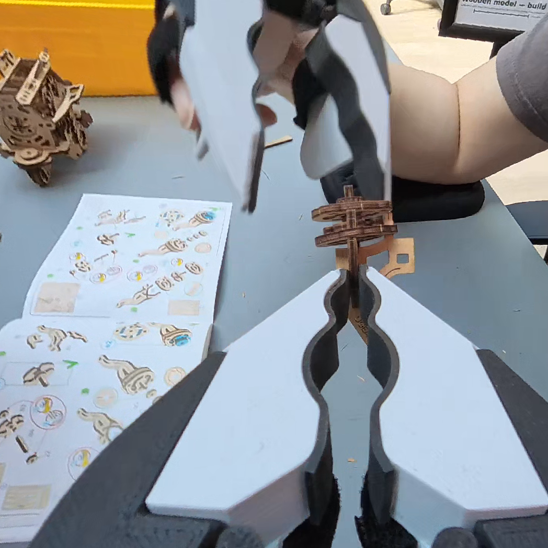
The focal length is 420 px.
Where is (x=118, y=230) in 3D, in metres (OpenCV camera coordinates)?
(-0.135, -0.036, 0.431)

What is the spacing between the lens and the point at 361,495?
0.260m

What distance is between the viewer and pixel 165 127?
1.797 feet

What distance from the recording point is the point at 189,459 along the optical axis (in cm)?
7.4

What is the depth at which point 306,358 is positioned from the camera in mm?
93

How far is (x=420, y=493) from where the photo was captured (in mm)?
61

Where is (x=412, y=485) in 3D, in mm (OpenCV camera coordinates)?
(22, 34, 62)

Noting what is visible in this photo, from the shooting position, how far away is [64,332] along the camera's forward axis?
34.1cm

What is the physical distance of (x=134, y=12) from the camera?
0.516 metres

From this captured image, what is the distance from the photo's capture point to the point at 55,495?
274 mm
